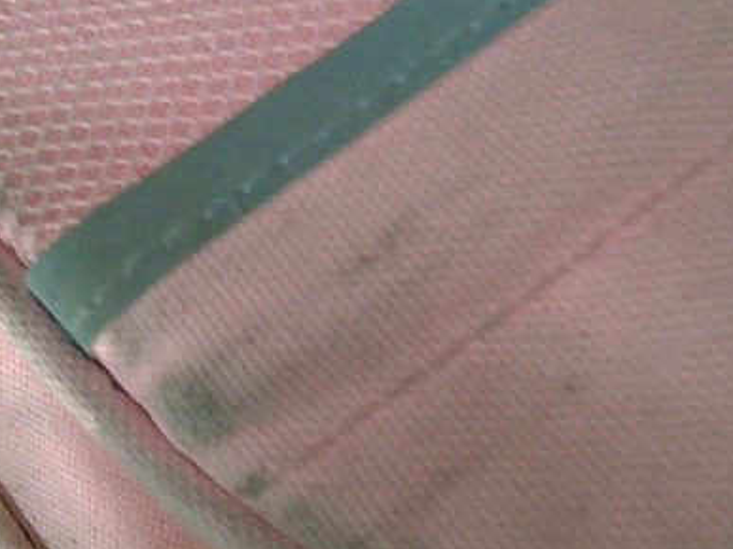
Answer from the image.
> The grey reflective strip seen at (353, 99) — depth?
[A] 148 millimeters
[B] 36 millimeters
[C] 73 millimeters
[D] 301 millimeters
[C] 73 millimeters
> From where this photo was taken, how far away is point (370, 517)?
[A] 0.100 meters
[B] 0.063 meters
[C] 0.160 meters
[B] 0.063 meters
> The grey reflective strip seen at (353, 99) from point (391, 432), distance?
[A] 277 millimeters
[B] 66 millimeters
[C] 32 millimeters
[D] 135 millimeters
[C] 32 millimeters
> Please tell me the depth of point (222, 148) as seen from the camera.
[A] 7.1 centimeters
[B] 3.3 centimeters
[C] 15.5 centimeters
[A] 7.1 centimeters
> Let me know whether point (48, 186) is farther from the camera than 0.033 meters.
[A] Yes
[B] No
[A] Yes
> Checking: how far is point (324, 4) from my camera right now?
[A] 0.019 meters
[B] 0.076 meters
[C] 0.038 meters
[B] 0.076 meters
